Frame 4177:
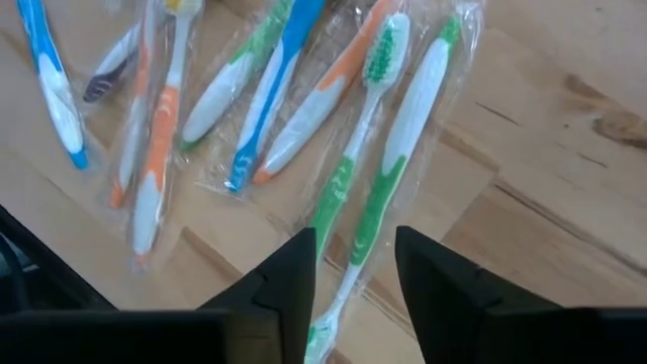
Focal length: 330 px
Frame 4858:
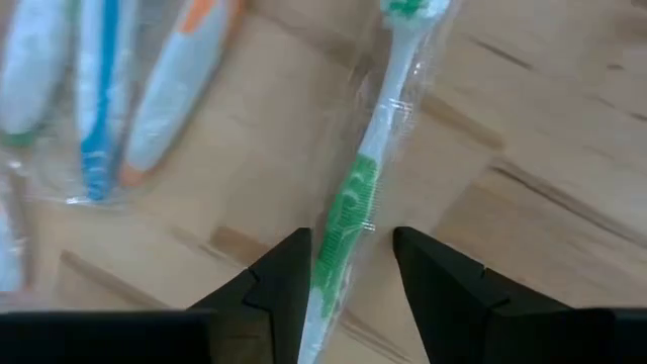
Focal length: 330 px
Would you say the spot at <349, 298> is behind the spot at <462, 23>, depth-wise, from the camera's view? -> yes
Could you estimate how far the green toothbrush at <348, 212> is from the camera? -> The green toothbrush at <348, 212> sits about 87 mm away.
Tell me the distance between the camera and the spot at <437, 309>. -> The camera is 77 mm from the spot at <437, 309>.
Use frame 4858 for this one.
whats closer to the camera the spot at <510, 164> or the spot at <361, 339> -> The spot at <510, 164>, it seems.
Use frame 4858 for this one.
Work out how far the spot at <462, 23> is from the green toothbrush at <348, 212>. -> It's about 51 mm.
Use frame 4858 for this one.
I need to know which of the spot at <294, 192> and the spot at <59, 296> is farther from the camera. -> The spot at <59, 296> lies farther out.
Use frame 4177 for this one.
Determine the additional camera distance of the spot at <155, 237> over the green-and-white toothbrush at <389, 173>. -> Just about 58 mm.
